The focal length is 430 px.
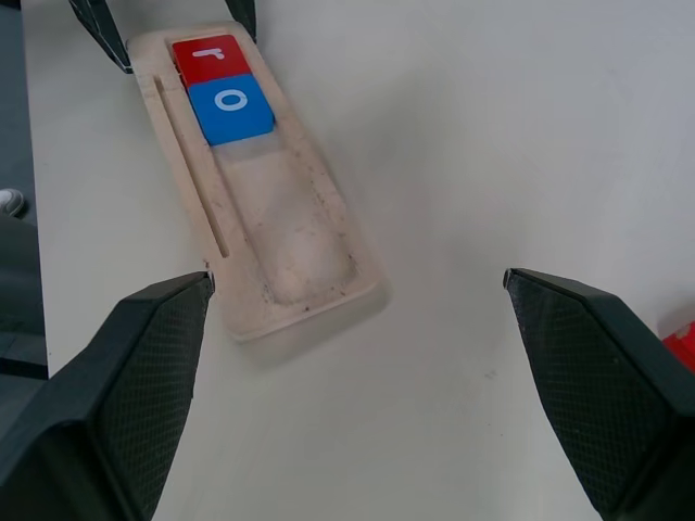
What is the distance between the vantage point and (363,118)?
0.757 ft

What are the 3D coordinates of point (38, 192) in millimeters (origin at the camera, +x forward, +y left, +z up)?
(198, 142, 32)

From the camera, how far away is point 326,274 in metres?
0.177

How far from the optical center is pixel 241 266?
0.176 metres

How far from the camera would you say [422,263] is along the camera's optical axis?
18.3cm

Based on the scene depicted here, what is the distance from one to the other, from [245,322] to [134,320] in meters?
0.100

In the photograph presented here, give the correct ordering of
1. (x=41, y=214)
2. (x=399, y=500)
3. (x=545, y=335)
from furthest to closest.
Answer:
(x=41, y=214)
(x=399, y=500)
(x=545, y=335)

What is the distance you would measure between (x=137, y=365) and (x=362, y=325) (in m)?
0.112

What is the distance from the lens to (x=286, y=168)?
0.657 feet

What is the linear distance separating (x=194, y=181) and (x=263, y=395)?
9.8 cm

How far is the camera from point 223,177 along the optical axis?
0.194 metres

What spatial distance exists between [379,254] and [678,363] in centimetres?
12.7

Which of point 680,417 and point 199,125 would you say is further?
point 199,125

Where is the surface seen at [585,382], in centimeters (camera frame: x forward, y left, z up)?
(7.1, -4.1, -2.1)

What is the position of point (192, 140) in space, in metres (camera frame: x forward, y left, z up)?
(0.198, 0.069, 0.056)

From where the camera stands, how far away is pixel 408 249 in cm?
18.6

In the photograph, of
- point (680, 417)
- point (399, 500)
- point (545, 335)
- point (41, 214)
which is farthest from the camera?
point (41, 214)

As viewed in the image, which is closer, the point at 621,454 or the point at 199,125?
the point at 621,454

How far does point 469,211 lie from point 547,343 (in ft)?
0.410

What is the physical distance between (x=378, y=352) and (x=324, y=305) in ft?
0.093

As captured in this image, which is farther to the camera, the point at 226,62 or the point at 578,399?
the point at 226,62

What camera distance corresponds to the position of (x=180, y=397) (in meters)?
0.081

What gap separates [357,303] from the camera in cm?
17.4
